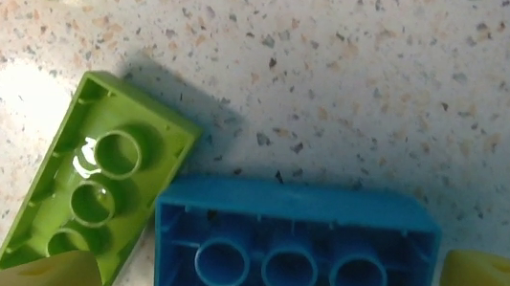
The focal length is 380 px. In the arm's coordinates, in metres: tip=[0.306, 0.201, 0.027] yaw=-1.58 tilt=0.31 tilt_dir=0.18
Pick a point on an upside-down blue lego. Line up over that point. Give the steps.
Upside-down blue lego: pixel (291, 260)
Going straight down, the gripper lands at: (269, 269)
Error right in the picture ≈ 0.006 m
Error up in the picture ≈ 0.002 m
Picture right, in the arm's axes = (cos(yaw), sin(yaw)) = (cos(-1.58), sin(-1.58)) = (-0.009, -1.000)
Picture up, in the arm's axes = (-sin(yaw), cos(yaw)) = (1.000, -0.009)
Move = error right × picture right + error up × picture up = 0.006 × (-0.009, -1.000) + 0.002 × (1.000, -0.009) = (0.002, -0.006) m
New position = tip + move = (0.306, 0.201) + (0.002, -0.006) = (0.308, 0.195) m
Distance to move = √(0.002² + (-0.006)²) = 0.006 m
Lined up to begin with (within 0.02 m)? 0.006 < 0.02, so yes
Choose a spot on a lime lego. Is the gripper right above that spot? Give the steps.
Lime lego: pixel (100, 185)
Going straight down, the gripper lands at: (269, 269)
Error right in the picture ≈ -0.043 m
Error up in the picture ≈ 0.021 m
Picture right, in the arm's axes = (cos(yaw), sin(yaw)) = (cos(-1.58), sin(-1.58)) = (-0.009, -1.000)
Picture up, in the arm's axes = (-sin(yaw), cos(yaw)) = (1.000, -0.009)
Move = error right × picture right + error up × picture up = -0.043 × (-0.009, -1.000) + 0.021 × (1.000, -0.009) = (0.021, 0.043) m
New position = tip + move = (0.306, 0.201) + (0.021, 0.043) = (0.327, 0.244) m
Distance to move = √(0.021² + 0.043²) = 0.048 m
Lined up (within 0.02 m)? 0.048 ≥ 0.02, so no
